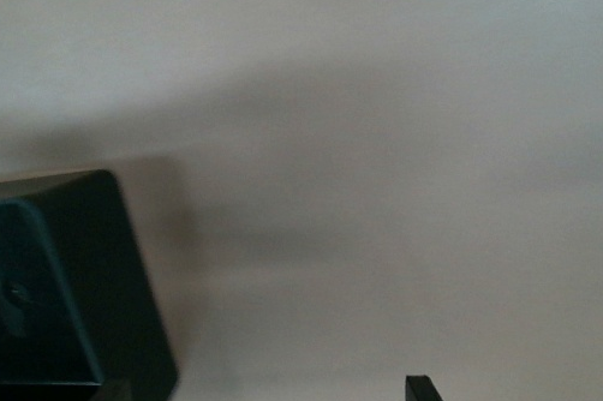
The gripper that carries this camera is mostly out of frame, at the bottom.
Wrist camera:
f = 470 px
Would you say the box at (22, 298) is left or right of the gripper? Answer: left
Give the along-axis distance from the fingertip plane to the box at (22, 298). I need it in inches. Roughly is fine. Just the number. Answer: 9
